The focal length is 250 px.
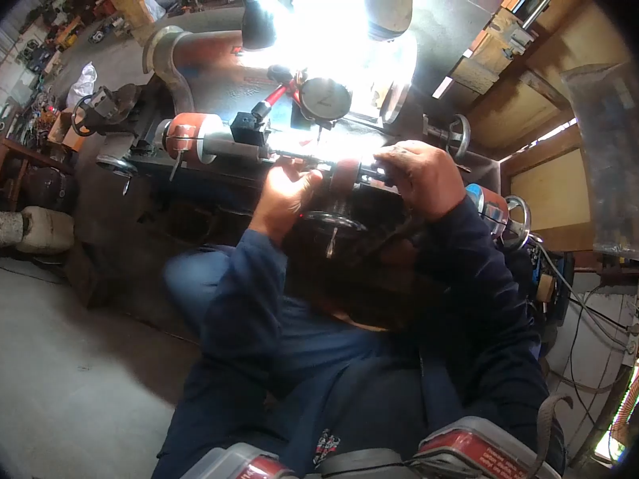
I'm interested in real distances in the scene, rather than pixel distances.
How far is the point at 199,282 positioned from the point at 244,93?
37.8 cm

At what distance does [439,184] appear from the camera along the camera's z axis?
0.25 metres

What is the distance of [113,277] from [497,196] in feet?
4.79

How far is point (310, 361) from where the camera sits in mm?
337

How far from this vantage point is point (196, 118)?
0.966 ft

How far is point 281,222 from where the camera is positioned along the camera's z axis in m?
0.34

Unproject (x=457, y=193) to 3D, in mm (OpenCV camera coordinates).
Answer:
(167, -55, 260)

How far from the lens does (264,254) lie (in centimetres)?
34.6

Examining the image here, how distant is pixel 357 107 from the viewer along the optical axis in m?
0.42

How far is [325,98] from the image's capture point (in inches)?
9.02

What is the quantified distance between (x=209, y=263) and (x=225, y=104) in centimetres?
34.5

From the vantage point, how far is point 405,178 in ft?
0.90

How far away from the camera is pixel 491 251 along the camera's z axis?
0.857ft

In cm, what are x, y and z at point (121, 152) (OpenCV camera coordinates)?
(-49.4, -22.5, 44.1)

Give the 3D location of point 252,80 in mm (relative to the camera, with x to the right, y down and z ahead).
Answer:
(-126, -308, 391)

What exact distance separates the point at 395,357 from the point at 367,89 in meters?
0.48

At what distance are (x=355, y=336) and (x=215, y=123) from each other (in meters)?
0.44

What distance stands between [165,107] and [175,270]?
1.545ft
